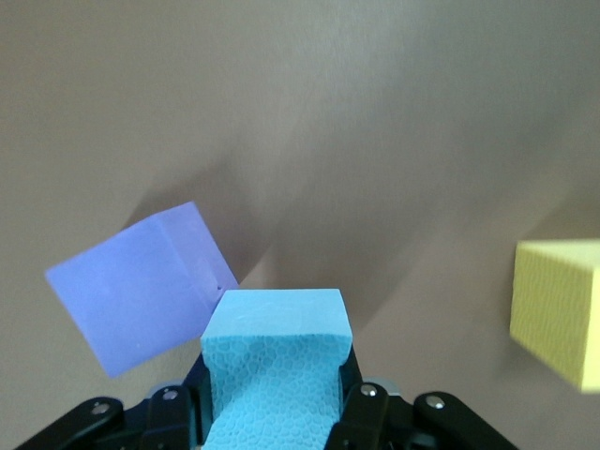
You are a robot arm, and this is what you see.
Q: The spot at pixel (436, 86) is less than 85 mm from camera, true?
A: no
Q: Estimate the camera's range to the spot at pixel (380, 158). (Unit: millimetres)
A: 215
Q: Report the point-to-point distance between the spot at pixel (58, 303) and the spot at pixel (43, 90). (Unit: millimetres)
A: 131
Q: Now find how far the spot at pixel (436, 86) is from the spot at pixel (174, 151). (Unit: millimetres)
A: 158
Q: Find the depth of the spot at pixel (43, 90). (Unit: millimetres)
A: 210
Q: What depth would a depth sensor at the camera report for the spot at pixel (397, 391)? (Unit: millimetres)
A: 218
Q: What is the distance between the spot at pixel (380, 158) and the spot at pixel (397, 391), measured point to point? (Unit: millimetres)
A: 141
Q: I'd like the distance from the camera to the spot at pixel (58, 303). (Unit: millimetres)
A: 231
